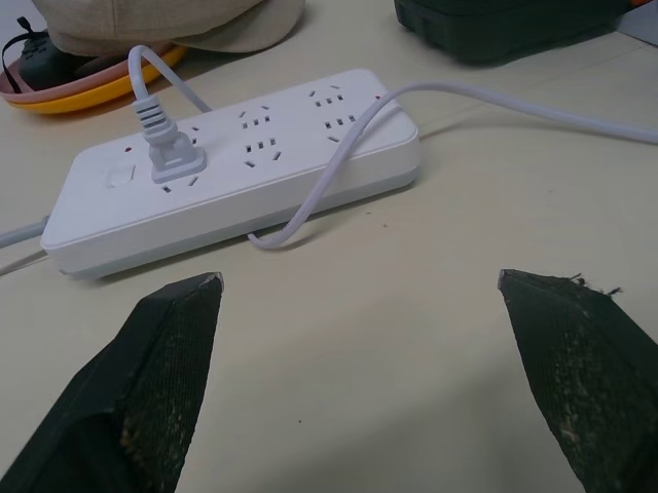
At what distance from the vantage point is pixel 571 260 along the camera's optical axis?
162 millimetres

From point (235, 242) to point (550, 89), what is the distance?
215mm

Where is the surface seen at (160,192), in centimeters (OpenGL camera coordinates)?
(-8.5, 2.8, -20.5)

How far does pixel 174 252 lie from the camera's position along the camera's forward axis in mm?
210

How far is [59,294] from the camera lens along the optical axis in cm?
21.6

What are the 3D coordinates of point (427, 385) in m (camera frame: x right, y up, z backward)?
(0.033, -0.046, -0.136)

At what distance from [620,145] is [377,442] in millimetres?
189

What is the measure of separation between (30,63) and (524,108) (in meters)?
0.43

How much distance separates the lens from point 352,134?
0.20 meters

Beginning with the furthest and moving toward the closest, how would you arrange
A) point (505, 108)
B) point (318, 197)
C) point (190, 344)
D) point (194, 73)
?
point (194, 73) → point (505, 108) → point (318, 197) → point (190, 344)

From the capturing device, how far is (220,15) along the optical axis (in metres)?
0.36

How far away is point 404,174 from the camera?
8.30 inches

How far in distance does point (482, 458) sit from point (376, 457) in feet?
0.10

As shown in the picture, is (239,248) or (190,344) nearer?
(190,344)

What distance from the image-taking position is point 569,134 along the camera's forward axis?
0.22 metres

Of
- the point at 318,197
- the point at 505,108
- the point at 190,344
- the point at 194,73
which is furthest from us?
the point at 194,73

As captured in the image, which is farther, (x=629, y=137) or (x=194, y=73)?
(x=194, y=73)

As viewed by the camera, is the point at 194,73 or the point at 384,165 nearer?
the point at 384,165

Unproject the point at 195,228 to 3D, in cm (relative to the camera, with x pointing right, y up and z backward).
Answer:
(-6.7, 1.0, -20.3)

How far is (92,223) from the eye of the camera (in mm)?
200

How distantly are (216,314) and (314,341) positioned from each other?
7.0 centimetres

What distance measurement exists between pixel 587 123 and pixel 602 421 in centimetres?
20.3

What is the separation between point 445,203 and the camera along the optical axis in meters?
0.20
